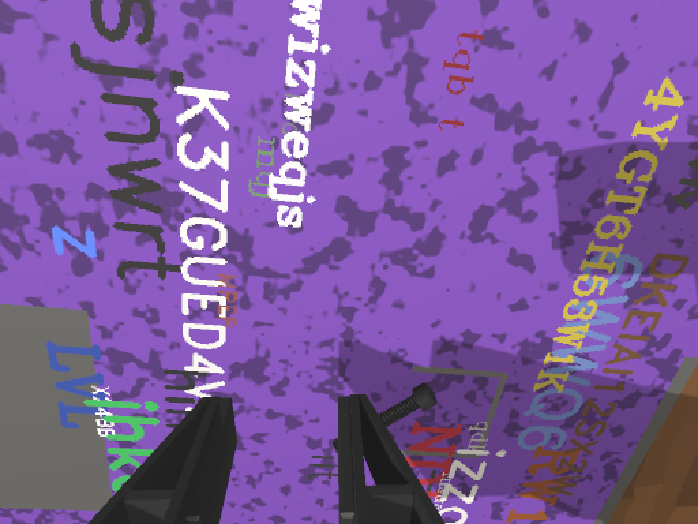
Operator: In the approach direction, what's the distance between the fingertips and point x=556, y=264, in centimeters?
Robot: 4.4 centimeters.
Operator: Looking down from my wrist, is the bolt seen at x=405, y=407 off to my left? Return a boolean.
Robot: False
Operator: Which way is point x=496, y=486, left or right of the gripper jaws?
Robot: Right.
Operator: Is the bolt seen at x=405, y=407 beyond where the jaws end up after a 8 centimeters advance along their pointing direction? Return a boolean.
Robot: False
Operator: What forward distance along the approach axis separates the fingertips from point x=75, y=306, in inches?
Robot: 1.6 inches.
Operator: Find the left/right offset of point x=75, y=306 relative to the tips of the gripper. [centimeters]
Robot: Left by 6.3 centimeters.
